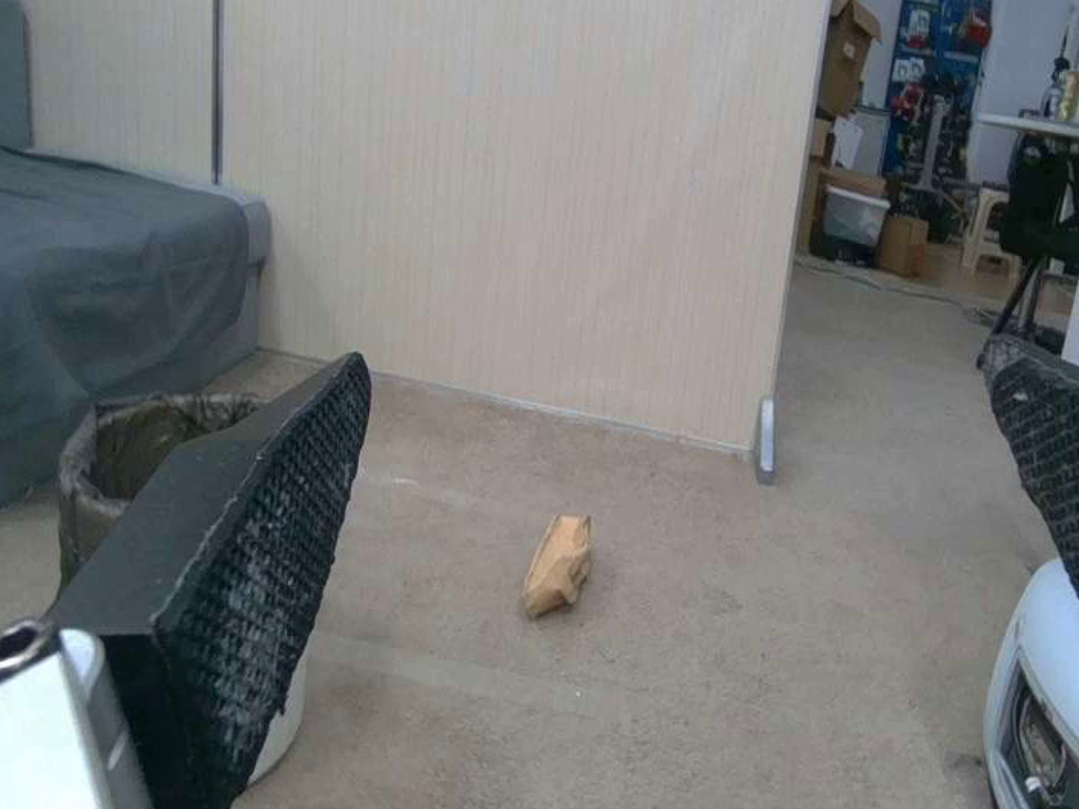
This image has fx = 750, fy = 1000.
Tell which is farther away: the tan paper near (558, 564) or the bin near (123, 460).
The tan paper lies farther out.

